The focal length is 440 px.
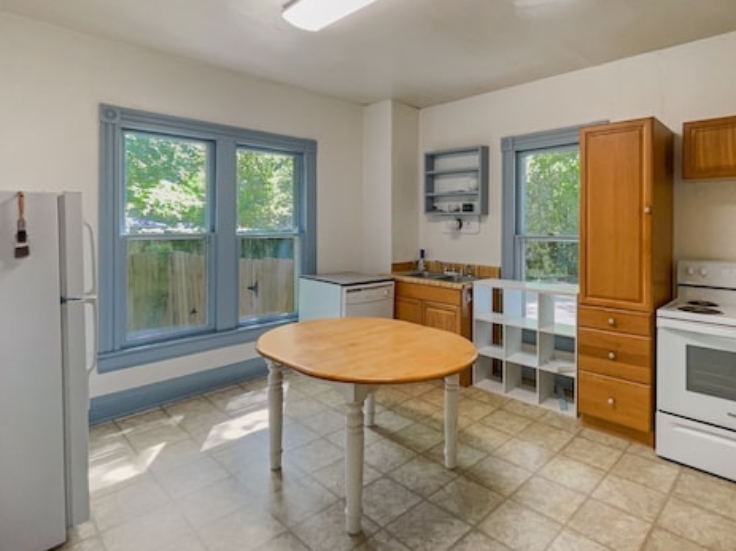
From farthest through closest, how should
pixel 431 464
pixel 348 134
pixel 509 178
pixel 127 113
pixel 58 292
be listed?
pixel 348 134 → pixel 509 178 → pixel 127 113 → pixel 431 464 → pixel 58 292

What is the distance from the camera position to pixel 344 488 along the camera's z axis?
2.50m

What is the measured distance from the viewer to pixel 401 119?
4567 mm

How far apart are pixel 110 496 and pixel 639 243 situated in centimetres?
331

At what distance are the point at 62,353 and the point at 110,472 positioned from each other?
988 mm

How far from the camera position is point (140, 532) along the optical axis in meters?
2.28

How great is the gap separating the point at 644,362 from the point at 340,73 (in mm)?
3225

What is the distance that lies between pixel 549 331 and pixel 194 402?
2824 millimetres

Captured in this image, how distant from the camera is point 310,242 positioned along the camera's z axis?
4536mm

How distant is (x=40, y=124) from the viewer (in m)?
3.08

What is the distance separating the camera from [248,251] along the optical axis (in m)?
4.22

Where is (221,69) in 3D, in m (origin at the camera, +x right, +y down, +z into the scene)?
(-1.22, -1.77, 3.76)

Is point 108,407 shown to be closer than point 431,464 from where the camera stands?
No

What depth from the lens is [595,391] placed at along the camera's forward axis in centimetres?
294

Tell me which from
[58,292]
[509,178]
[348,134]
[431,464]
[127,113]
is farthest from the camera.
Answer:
[348,134]

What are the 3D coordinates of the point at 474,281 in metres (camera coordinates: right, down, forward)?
(0.98, 0.04, 3.94)

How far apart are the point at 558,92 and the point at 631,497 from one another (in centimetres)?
303

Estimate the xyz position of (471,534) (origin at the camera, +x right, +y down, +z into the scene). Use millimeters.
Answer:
(489, 1173, 2103)

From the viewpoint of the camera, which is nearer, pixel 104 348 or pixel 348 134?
pixel 104 348

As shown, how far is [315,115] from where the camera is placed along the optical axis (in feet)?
14.5

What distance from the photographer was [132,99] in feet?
11.1

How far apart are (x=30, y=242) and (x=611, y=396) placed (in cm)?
328
